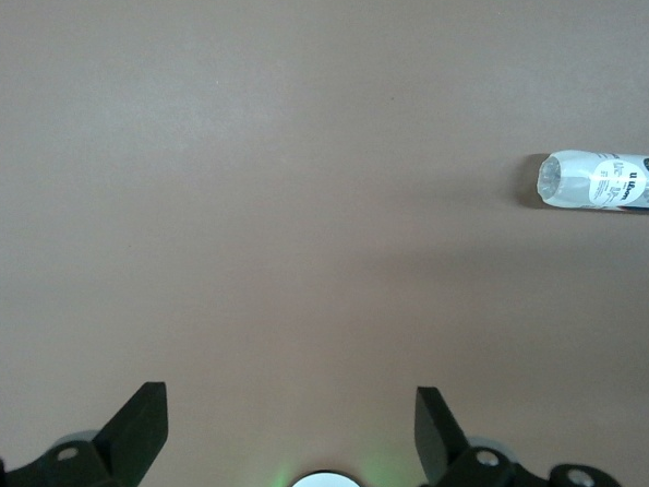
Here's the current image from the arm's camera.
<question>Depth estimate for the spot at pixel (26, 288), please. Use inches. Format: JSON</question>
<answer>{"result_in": 25.5}</answer>
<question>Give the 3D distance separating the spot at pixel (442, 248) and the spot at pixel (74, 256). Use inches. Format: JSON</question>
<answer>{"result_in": 21.9}</answer>
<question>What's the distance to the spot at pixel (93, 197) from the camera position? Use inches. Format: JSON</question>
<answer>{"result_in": 24.3}</answer>
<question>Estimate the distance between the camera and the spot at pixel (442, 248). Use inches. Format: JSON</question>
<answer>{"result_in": 24.9}</answer>
